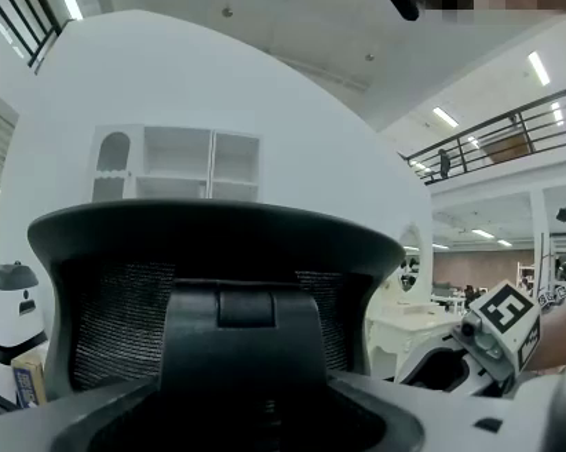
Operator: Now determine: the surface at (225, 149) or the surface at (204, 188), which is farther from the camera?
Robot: surface at (225, 149)
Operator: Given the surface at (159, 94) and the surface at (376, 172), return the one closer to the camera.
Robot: surface at (159, 94)
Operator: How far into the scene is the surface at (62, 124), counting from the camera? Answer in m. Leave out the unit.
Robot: 0.8
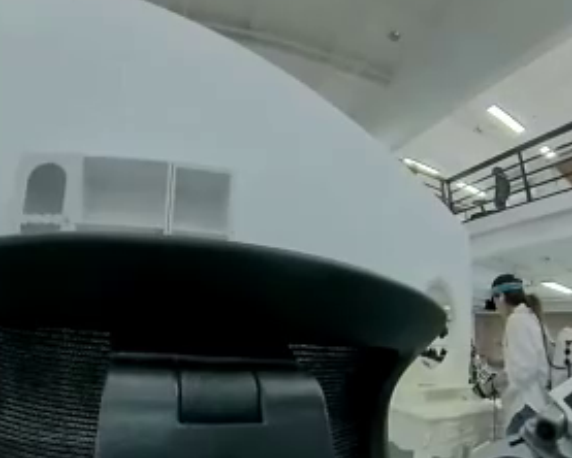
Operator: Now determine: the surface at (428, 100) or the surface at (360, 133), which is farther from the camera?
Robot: surface at (428, 100)
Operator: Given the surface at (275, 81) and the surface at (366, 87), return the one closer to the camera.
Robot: surface at (275, 81)
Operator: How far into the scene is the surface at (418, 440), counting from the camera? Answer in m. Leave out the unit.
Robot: 1.4
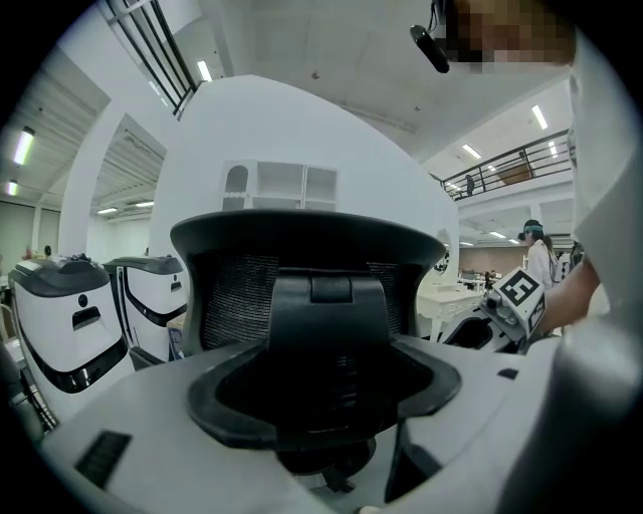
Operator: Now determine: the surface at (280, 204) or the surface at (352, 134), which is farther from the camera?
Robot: surface at (352, 134)
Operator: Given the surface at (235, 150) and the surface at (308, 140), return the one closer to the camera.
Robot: surface at (235, 150)
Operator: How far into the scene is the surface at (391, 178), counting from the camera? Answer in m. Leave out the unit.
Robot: 1.5
